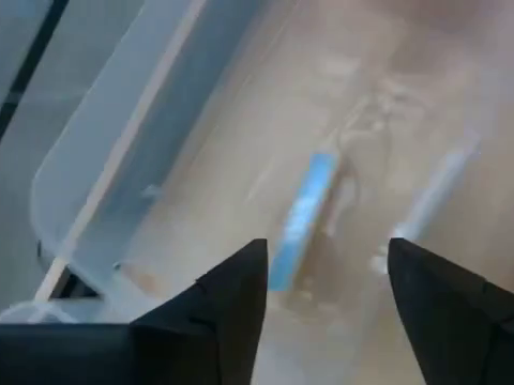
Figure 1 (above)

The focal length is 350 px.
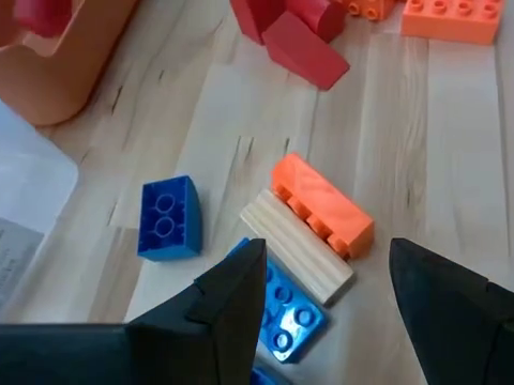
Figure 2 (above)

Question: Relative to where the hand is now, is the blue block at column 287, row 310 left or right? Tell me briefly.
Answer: Pretty sure it's left.

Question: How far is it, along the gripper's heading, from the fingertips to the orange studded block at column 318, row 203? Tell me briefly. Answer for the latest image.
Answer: 0.079 m ahead.

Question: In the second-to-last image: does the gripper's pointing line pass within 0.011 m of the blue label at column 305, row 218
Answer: No.

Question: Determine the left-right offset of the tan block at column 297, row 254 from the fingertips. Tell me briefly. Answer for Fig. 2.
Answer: Roughly 0.009 m left for the tan block at column 297, row 254.

